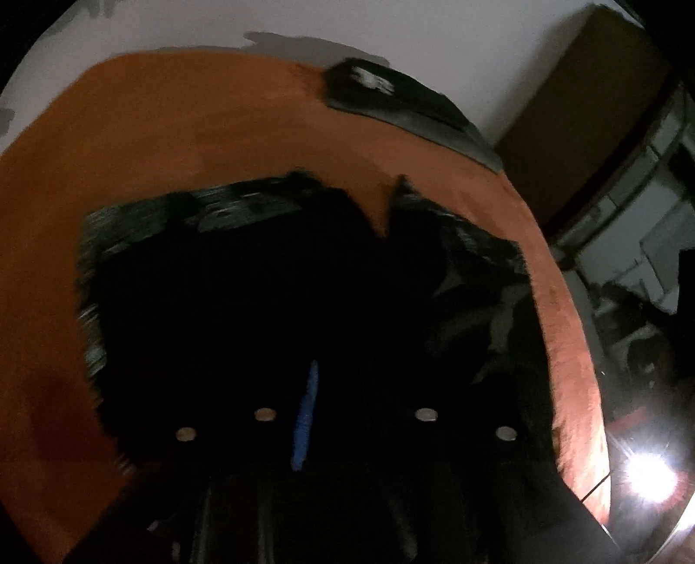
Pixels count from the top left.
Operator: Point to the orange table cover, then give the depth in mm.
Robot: (174, 130), 278 millimeters
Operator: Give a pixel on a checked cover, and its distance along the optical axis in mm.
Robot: no checked cover in this image
